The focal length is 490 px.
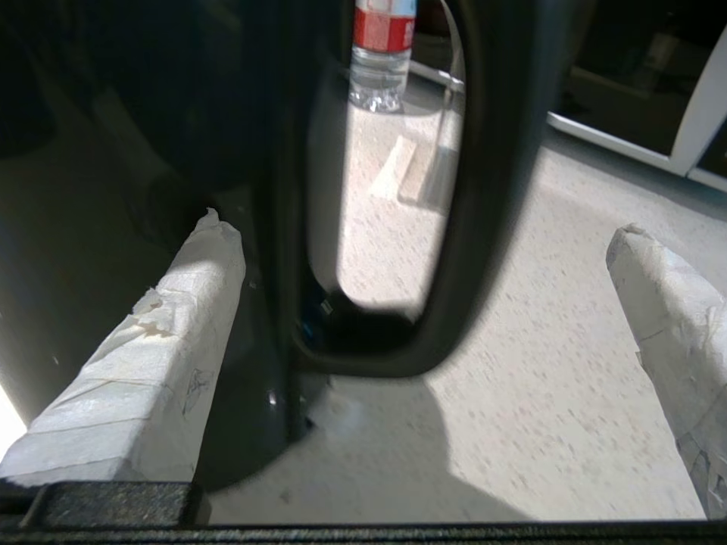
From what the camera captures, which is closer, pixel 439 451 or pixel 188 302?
pixel 188 302

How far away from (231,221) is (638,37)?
0.392 metres

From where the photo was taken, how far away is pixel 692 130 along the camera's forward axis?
0.383 m

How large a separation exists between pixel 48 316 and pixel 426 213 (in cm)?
27.9

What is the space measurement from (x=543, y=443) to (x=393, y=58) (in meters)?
0.373

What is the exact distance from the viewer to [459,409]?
0.832 feet

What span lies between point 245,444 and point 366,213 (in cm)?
21.7

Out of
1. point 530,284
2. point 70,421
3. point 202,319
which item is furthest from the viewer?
point 530,284

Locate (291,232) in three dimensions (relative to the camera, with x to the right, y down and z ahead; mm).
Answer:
(-19, -10, 130)

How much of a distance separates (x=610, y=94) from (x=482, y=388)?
0.300 metres

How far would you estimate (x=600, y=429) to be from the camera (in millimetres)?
252

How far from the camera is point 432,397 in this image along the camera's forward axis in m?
0.258

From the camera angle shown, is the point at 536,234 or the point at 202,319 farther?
the point at 536,234

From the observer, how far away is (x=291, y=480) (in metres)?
0.218

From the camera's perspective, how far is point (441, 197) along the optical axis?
1.301 feet

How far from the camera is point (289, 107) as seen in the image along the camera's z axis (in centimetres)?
10.8

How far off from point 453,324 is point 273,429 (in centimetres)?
9.2

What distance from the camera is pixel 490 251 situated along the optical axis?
0.125m

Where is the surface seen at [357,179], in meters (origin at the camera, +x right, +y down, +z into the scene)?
(-0.006, -0.077, 0.405)

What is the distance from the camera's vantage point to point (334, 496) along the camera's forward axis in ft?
0.703

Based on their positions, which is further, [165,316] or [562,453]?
[562,453]

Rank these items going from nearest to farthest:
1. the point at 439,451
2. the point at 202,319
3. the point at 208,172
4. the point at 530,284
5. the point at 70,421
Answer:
1. the point at 70,421
2. the point at 202,319
3. the point at 208,172
4. the point at 439,451
5. the point at 530,284

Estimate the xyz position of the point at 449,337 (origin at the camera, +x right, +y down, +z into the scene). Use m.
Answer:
(0.026, 0.019, 0.146)
